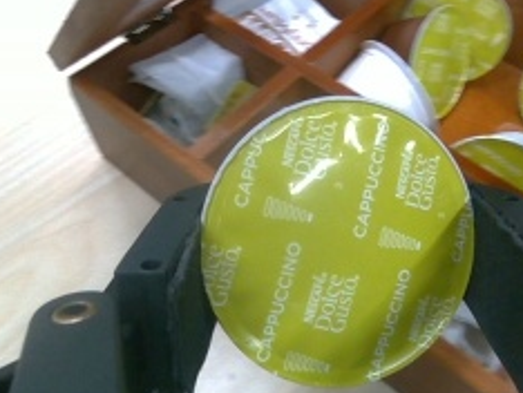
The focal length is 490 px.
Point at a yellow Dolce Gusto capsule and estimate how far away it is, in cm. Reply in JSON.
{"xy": [338, 213], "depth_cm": 8.4}
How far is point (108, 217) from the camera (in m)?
0.216
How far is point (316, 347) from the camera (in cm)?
8.6
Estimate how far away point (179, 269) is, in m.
0.074
